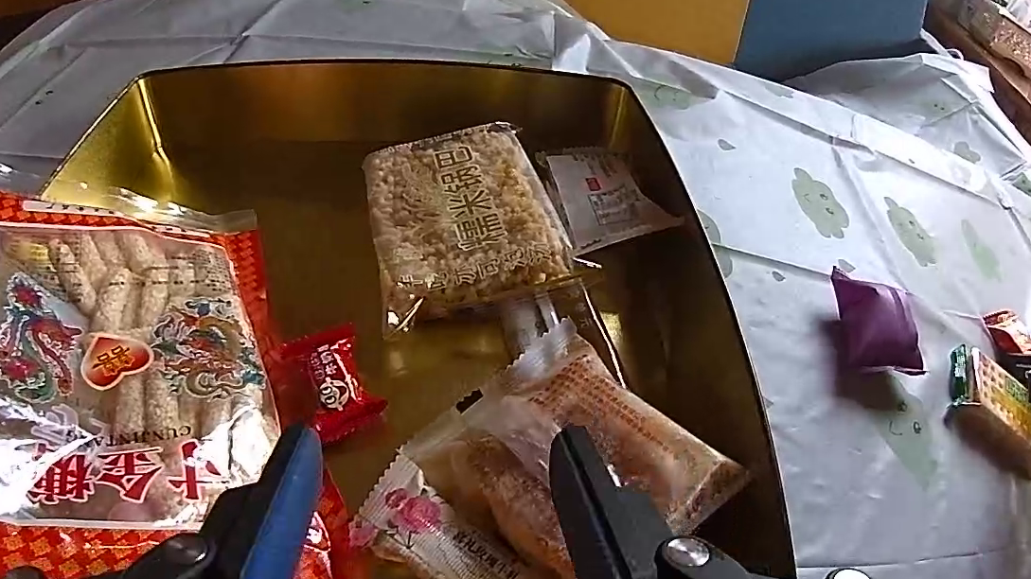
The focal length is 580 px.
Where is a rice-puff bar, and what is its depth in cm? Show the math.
Position in the image: (467, 216)
Endpoints: (374, 245), (548, 195)
Span in pixels = sqrt((548 - 374)**2 + (245 - 195)**2) = 181 px
Real span ~ 7.5 cm
Depth = focal length * real span / span in pixels = 580 * 7.5 / 181 = 24.0 cm
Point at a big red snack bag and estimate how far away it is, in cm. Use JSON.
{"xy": [88, 381], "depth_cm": 16.9}
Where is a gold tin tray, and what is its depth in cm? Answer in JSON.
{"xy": [287, 116], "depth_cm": 31.0}
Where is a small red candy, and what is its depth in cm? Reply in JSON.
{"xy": [329, 381], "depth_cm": 19.6}
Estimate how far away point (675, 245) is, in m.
0.23
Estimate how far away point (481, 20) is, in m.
0.45
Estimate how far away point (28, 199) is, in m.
0.20
